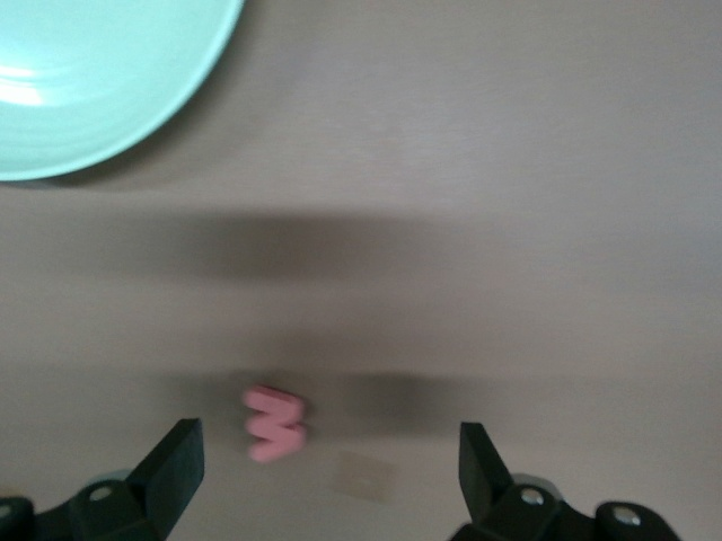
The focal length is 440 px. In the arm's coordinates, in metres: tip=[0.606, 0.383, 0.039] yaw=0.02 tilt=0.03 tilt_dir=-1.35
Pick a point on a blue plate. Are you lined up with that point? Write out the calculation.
Blue plate: at (96, 72)
Going straight down, the gripper lands at: (339, 383)
Gap right in the picture ≈ -0.096 m
Gap up in the picture ≈ 0.140 m
Picture right, in the arm's axes = (cos(yaw), sin(yaw)) = (cos(0.02), sin(0.02)) = (1.000, 0.020)
Picture up, in the arm's axes = (-sin(yaw), cos(yaw)) = (-0.020, 1.000)
Move = gap right × picture right + gap up × picture up = -0.096 × (1.000, 0.020) + 0.140 × (-0.020, 1.000) = (-0.099, 0.138) m
New position = tip + move = (0.606, 0.383) + (-0.099, 0.138) = (0.507, 0.521) m
Length of the move = √((-0.099)² + 0.138²) = 0.170 m
Lined up (within 0.02 m)? 0.170 ≥ 0.02, so no
